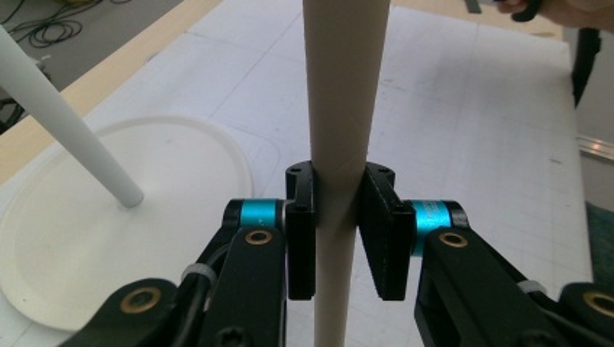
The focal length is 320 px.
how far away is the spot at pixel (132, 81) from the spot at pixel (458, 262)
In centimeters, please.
Approximately 42.2 cm.
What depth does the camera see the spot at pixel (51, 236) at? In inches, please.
Roughly 9.9 in.
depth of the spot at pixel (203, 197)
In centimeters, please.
Estimated at 27.5 cm.
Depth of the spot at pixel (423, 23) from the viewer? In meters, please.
That's 0.462 m.
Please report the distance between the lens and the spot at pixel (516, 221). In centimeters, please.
27.4 cm from the camera.
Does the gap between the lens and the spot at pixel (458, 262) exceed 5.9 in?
no
